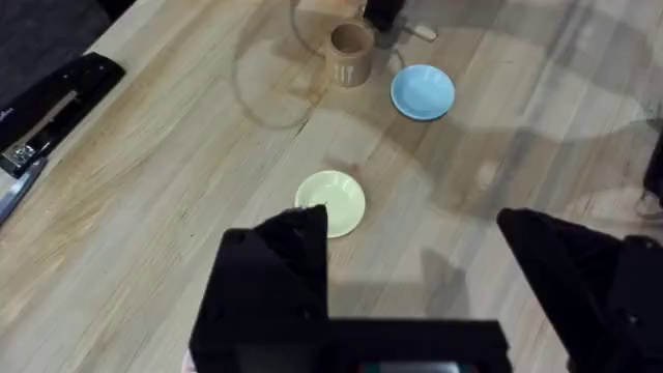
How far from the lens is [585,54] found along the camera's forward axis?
50.0 centimetres

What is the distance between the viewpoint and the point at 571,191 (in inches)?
17.25

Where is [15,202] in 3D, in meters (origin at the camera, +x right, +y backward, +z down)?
(-0.363, -0.437, 0.014)

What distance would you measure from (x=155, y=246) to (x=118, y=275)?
0.048 metres

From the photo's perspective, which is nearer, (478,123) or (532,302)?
(532,302)

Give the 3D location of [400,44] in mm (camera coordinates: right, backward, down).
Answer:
(97, -509, -197)

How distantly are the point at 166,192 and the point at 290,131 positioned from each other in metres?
0.164

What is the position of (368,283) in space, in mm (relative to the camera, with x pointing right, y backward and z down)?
(43, -406, 100)

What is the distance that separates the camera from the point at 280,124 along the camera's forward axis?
1.545ft

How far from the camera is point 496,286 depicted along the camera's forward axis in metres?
0.404

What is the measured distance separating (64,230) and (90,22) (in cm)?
157.7

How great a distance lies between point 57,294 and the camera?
0.406 meters

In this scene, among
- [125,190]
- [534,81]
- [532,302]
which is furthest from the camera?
[534,81]

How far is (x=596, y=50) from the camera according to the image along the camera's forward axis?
1.649 feet

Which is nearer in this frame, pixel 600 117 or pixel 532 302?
pixel 532 302

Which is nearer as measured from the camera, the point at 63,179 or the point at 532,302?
the point at 532,302

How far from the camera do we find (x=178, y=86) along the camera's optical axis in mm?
491

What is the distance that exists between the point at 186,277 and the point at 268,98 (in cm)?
23.7

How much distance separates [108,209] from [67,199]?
0.171ft

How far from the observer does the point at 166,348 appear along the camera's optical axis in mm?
388

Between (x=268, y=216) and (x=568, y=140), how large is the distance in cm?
37.2

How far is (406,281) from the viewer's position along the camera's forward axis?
0.406 m

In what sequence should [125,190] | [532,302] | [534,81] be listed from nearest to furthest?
[532,302] < [125,190] < [534,81]
